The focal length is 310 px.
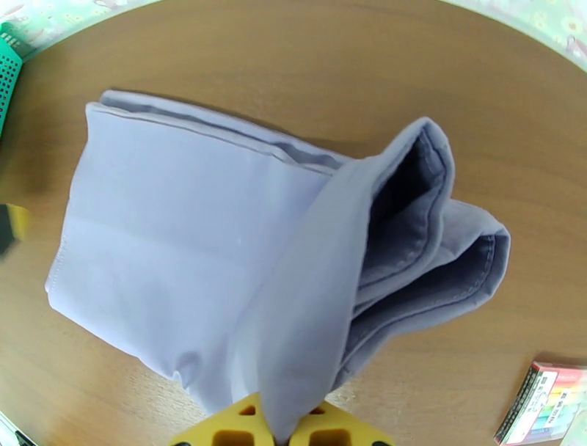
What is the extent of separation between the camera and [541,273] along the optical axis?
206 millimetres

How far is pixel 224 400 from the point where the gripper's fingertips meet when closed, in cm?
19.4

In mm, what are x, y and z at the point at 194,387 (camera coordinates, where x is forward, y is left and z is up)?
(257, 82, -133)

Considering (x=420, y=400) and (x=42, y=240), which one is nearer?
(x=420, y=400)

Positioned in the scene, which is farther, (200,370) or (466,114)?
(200,370)

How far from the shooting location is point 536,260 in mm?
207

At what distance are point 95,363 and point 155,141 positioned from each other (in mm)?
247

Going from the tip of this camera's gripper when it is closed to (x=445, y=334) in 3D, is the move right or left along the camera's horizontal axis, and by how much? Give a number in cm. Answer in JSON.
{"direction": "right", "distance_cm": 13.3}

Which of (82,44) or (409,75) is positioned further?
(82,44)

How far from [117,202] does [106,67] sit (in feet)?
0.547

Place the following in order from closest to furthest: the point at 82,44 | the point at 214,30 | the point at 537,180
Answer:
the point at 537,180 → the point at 214,30 → the point at 82,44

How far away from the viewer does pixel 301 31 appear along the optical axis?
228 millimetres

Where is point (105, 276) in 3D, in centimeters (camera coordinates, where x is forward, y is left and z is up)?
(26.7, 17.6, -3.2)

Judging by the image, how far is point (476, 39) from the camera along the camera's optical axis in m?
0.201

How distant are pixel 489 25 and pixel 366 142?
0.721 feet

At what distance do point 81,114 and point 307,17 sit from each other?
0.859 feet

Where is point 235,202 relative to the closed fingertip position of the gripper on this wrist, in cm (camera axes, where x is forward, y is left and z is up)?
(15.4, 4.0, 8.2)

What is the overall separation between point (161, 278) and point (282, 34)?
246 mm

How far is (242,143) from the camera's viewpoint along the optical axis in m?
0.240

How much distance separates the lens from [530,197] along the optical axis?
20.5 centimetres

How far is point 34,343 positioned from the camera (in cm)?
29.9

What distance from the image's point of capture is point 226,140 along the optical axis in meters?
0.242

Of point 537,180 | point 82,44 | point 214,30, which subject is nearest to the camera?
point 537,180

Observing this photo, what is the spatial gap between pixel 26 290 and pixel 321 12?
0.477 metres

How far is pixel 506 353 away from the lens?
21.5 cm

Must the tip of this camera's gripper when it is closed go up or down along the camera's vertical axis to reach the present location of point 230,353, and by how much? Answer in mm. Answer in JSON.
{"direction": "down", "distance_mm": 42}

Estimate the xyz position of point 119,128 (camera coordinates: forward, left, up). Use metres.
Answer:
(0.257, 0.161, 0.114)
